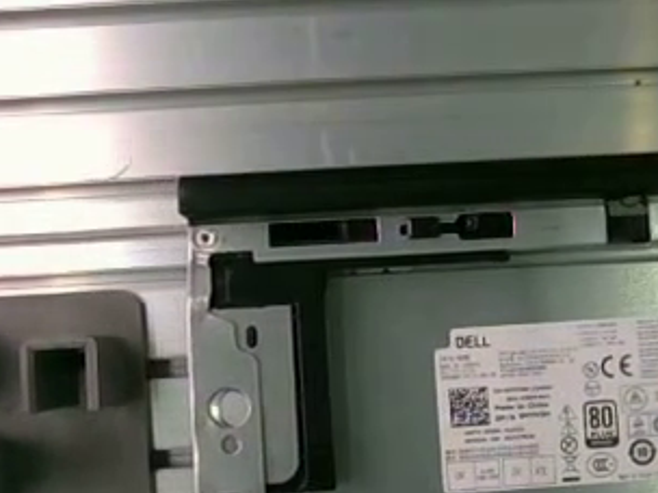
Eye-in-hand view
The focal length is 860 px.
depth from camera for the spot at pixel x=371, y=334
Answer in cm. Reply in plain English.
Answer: The camera sees the spot at pixel x=371, y=334 at a depth of 21.9 centimetres.
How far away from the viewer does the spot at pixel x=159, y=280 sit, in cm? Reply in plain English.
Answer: The distance between the lens and the spot at pixel x=159, y=280 is 37.9 centimetres.
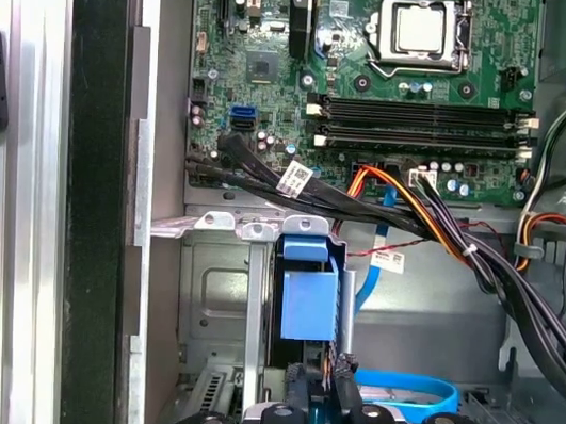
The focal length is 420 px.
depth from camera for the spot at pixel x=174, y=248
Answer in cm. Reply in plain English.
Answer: The camera sees the spot at pixel x=174, y=248 at a depth of 29.4 centimetres.
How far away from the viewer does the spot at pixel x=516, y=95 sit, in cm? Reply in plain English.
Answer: The distance between the lens and the spot at pixel x=516, y=95 is 29.8 centimetres.
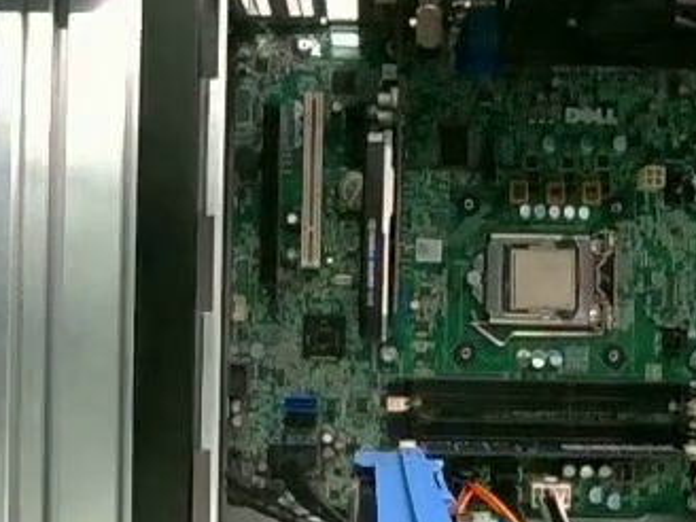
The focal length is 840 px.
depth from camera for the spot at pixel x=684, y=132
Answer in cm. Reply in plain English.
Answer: The camera sees the spot at pixel x=684, y=132 at a depth of 42.8 centimetres.
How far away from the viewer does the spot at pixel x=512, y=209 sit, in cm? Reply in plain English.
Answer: The distance between the lens and the spot at pixel x=512, y=209 is 42.5 centimetres.
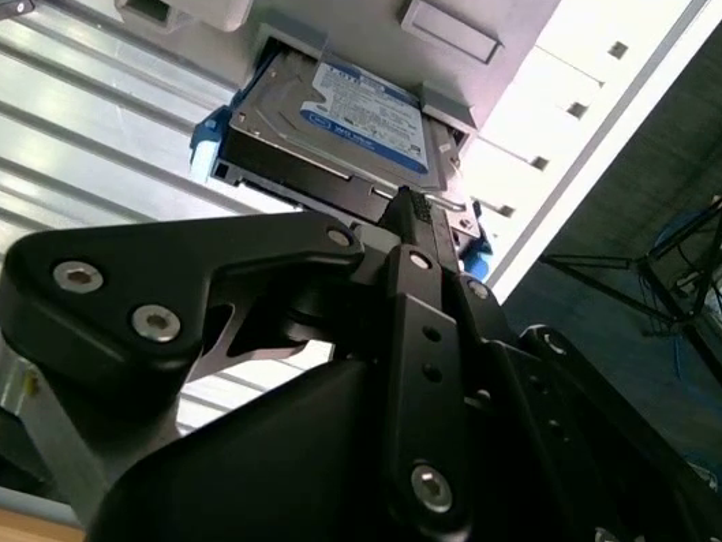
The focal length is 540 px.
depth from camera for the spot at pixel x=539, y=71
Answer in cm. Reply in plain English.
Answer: The camera sees the spot at pixel x=539, y=71 at a depth of 31.6 centimetres.
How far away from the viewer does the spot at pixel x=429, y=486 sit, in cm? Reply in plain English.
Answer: The distance between the lens and the spot at pixel x=429, y=486 is 6.7 centimetres.
